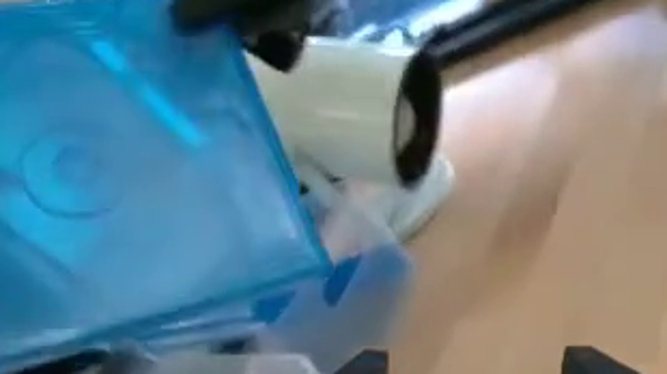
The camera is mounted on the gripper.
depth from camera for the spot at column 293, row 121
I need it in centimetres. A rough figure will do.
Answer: The depth of the spot at column 293, row 121 is 52 cm.
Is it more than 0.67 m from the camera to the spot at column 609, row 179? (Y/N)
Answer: N.
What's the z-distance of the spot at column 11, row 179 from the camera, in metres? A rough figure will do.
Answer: The distance between the lens and the spot at column 11, row 179 is 0.26 m.
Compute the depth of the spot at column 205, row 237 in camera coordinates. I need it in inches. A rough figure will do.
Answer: The spot at column 205, row 237 sits 10 in from the camera.
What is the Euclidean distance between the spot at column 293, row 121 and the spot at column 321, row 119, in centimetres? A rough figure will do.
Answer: From the spot at column 293, row 121 to the spot at column 321, row 119 it is 2 cm.
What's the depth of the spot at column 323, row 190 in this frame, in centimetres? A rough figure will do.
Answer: The spot at column 323, row 190 is at a depth of 55 cm.
